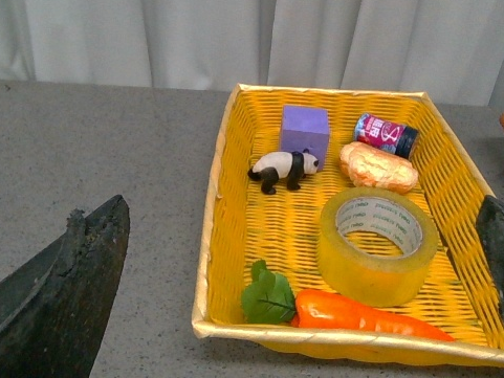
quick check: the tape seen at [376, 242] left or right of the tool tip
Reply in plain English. Horizontally, the tape seen at [376, 242] is offset from the gripper to the right.
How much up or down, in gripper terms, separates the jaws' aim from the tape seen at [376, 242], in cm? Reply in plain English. In the end effector frame, the vertical misalignment between the approach axis and the tape seen at [376, 242] is 26.6 cm down.
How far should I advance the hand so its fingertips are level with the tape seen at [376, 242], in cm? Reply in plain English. Only counting the approach direction, the tape seen at [376, 242] is forward of the fingertip plane by 25.7 cm.
